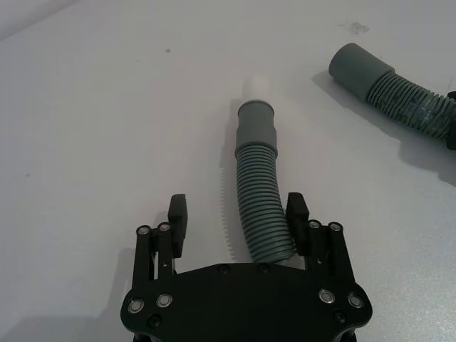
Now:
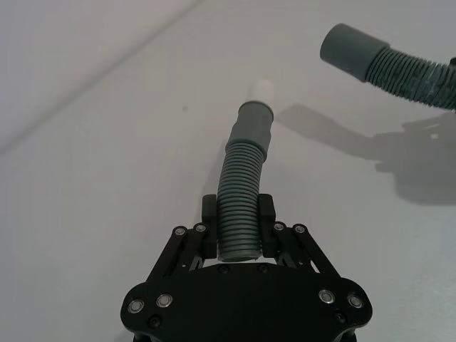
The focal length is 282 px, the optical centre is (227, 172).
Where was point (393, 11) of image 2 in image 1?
out of view
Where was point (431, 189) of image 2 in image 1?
[427, 172]
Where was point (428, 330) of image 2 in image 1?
[407, 314]
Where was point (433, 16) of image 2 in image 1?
out of view
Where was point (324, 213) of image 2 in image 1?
[314, 180]
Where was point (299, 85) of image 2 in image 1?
[303, 43]
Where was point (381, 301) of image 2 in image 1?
[363, 279]
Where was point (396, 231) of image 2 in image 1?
[387, 209]
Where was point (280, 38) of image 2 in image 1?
out of view
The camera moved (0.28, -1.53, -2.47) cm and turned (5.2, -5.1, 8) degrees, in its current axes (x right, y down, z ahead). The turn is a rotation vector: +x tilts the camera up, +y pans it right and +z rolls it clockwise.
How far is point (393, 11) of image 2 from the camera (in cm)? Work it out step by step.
In image 1: out of view, so can't triangulate
Depth by eye ≈ 33.6 cm
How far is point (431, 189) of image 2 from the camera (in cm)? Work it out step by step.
In image 1: (427, 172)
Lens distortion: small
Corrected for the turn = (427, 172) rotated by (-5.2, 5.1, -8) degrees = (467, 167)
Shift in x = 467 − 431 = 36 px
Pixels from centre = 467 − 227 = 240 px
Depth = (focal length × move right − pixels from centre × move ahead) / shift = (282 × 0.28 − 240 × (-2.47)) / 36 = (78.96 − (-592.8)) / 36 = 671.76 / 36 = 18.7 cm
